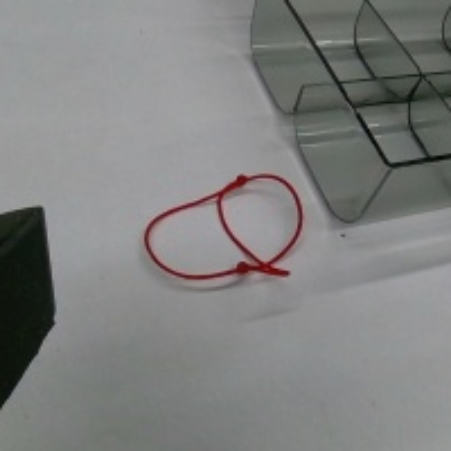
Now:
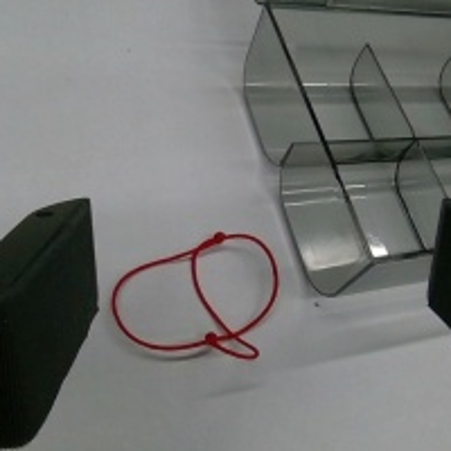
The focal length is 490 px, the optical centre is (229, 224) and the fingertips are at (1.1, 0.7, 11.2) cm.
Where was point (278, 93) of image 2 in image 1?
[287, 55]
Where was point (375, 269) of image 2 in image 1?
[391, 178]
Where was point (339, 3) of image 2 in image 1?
out of view
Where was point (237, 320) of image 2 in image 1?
[266, 252]
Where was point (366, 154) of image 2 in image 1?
[375, 95]
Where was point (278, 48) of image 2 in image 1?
[281, 5]
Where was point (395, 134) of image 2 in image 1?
[401, 72]
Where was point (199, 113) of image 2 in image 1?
[212, 80]
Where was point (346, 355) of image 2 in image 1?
[377, 278]
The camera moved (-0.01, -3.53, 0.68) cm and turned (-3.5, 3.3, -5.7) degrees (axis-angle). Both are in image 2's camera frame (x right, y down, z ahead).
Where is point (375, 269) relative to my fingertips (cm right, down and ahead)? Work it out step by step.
In image 1: (391, 178)
Lens distortion: small
Without the rotation = (391, 178) rotated by (3.5, -3.3, 5.7) degrees = (366, 164)
Shift in y = 164 - 269 = -105 px
Pixels from centre = 164 - 224 = -60 px
Depth = (focal length * move down - pixels from centre * move ahead) / shift = (490 * (-3.53) - (-60) * 0.68) / (-105) = (-1729.7 - (-40.8)) / (-105) = -1688.9 / (-105) = 16.1 cm
Right of the camera = (x - centre x) * depth / focal length = (375 - 229) * 16.1 / 490 = 4.8 cm
Down from the camera = (y - centre y) * depth / focal length = (269 - 224) * 16.1 / 490 = 1.5 cm
Offset = (right, down, depth) - fingertips = (4.8, 1.5, 16.1) - (1.1, 0.7, 11.2) = (3.7, 0.8, 4.9) cm
Between the fingers? no
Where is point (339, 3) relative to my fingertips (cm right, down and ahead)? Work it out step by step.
In image 1: out of view, so can't triangulate
Depth by eye ~ 21.8 cm
Right of the camera = (x - centre x) * depth / focal length = (339 - 229) * 21.8 / 490 = 4.9 cm
Down from the camera = (y - centre y) * depth / focal length = (3 - 224) * 21.8 / 490 = -9.8 cm
Offset = (right, down, depth) - fingertips = (4.9, -9.8, 21.8) - (1.1, 0.7, 11.2) = (3.8, -10.5, 10.6) cm
Between the fingers? no
